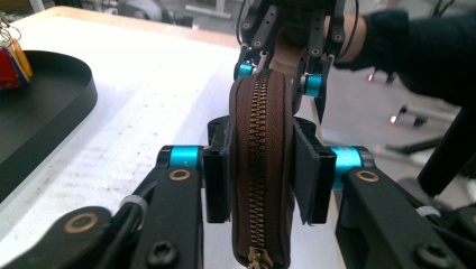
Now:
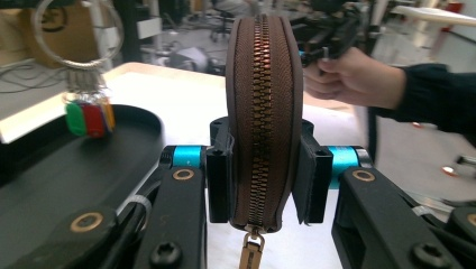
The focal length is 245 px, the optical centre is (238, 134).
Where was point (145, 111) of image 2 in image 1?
[71, 58]
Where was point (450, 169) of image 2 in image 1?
[394, 118]
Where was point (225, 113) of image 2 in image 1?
[167, 61]
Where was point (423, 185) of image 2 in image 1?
[372, 134]
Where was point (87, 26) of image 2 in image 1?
out of view
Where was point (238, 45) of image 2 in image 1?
moved
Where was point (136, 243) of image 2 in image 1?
on the gripper
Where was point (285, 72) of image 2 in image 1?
moved
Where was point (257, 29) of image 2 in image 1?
moved
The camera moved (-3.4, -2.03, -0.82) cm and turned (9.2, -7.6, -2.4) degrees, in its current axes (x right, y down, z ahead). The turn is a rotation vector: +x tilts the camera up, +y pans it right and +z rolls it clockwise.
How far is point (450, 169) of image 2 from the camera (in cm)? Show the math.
Match in image 1: (394, 118)
Lens distortion: small
With the camera's turn undone = (394, 118) rotated by (-9.2, 7.6, 2.4) degrees = (445, 166)
Disparity in x = 445 − 450 = -5 px, too small to triangulate
Depth by eye ≈ 146.5 cm
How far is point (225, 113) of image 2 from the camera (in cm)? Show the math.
Match in image 1: (167, 61)
Lens distortion: small
With the camera's turn undone = (167, 61) rotated by (-9.2, 7.6, 2.4) degrees = (205, 102)
Disparity in x = 205 − 225 = -20 px
Pixels from centre = 205 − 238 = -33 px
Depth = (focal length × move right − pixels from centre × move ahead) ÷ disparity = (245 × (-3.4) − (-33) × (-0.82)) ÷ (-20) = (-833 − 27.06) ÷ (-20) = -860.06 ÷ (-20) = 43.0 cm
